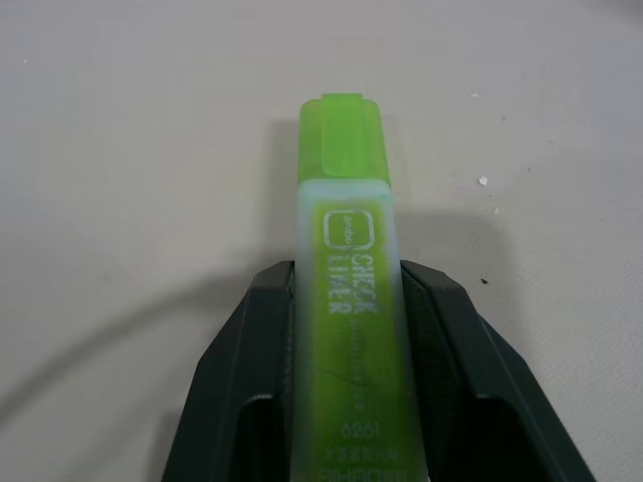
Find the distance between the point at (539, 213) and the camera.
12.1 cm from the camera.
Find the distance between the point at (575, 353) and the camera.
10.2 cm from the camera.
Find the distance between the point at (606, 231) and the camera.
11.8 cm from the camera.
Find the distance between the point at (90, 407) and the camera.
9.4 cm from the camera.
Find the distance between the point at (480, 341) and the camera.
6.5 cm from the camera.
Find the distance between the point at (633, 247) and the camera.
11.6 cm from the camera.
